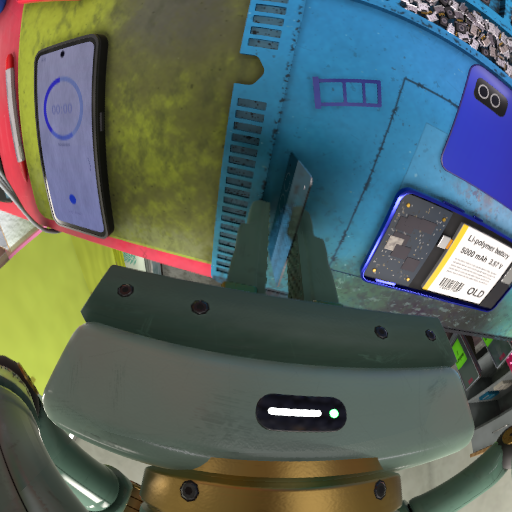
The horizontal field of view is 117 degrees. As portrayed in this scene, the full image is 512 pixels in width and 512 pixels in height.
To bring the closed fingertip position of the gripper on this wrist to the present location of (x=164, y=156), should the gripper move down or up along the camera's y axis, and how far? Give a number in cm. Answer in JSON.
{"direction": "up", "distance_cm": 4.4}

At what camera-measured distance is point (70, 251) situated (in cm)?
57.4

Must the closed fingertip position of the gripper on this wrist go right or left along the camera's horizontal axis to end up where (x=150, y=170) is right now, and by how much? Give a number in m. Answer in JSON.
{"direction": "left", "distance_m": 0.087}

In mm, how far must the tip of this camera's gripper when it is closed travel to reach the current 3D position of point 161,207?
89

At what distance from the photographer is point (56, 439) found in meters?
0.153

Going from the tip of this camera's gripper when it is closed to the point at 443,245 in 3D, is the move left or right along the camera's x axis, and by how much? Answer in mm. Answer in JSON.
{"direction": "right", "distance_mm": 118}

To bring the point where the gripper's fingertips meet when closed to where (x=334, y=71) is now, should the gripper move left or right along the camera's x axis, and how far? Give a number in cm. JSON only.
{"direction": "right", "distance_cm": 2.7}

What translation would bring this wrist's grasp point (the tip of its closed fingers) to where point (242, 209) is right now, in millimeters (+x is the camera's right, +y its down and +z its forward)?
(-22, -8, 10)

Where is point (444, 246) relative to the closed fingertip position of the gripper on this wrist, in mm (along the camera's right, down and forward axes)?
(119, 16, -9)

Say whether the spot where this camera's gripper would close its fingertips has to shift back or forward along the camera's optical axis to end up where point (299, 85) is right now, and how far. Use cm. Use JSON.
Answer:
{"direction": "back", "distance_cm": 4.0}

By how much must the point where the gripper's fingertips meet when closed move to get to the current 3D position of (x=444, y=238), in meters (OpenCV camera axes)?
(0.116, 0.010, -0.012)

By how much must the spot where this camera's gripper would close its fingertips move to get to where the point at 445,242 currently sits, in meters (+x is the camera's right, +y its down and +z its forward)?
(0.119, 0.013, -0.011)

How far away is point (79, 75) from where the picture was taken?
10.8 centimetres

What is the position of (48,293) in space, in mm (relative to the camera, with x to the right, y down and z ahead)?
(-557, 101, 506)

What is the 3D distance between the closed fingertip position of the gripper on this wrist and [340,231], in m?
0.044

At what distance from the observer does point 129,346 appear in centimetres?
4.7

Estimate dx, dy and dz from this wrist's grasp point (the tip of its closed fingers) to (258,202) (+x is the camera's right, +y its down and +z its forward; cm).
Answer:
(-1.2, -0.8, -1.1)
